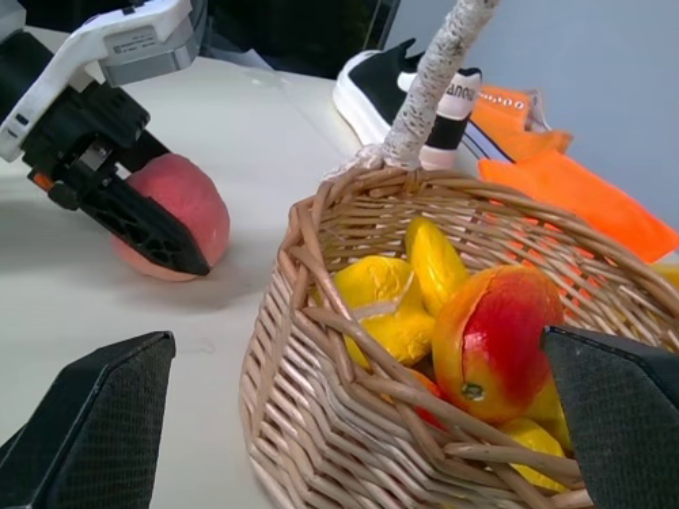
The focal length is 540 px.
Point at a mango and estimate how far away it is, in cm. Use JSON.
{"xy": [439, 268], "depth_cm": 27.4}
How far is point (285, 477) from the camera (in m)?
0.213
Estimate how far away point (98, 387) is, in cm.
7.1
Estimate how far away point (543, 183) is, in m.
0.509
